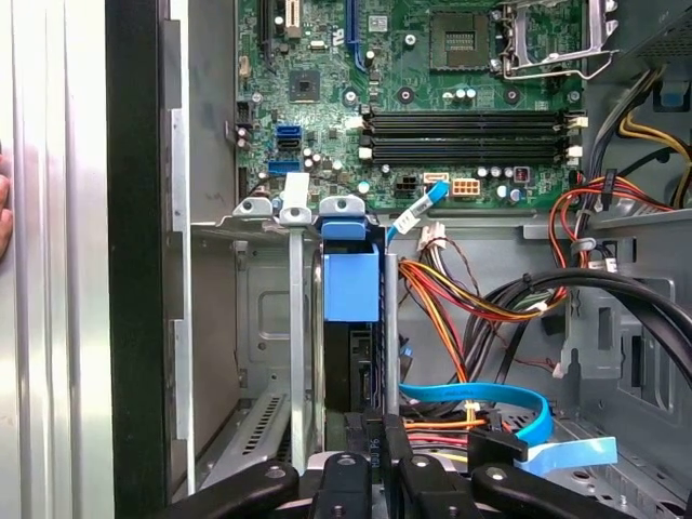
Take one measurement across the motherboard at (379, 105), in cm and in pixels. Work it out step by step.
Real size: about 24.5 cm
Edges: (237, 105), (581, 105)
Apparent size = 581 - 237 = 344 px
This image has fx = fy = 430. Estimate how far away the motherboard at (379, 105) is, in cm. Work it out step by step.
Depth = focal length * real size / apparent size = 430 * 24.5 / 344 = 30.6 cm
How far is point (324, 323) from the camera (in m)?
0.170
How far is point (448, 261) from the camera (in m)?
0.316
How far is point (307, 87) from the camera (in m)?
0.302
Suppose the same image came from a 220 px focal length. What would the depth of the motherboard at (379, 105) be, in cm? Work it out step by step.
Depth = focal length * real size / apparent size = 220 * 24.5 / 344 = 15.7 cm
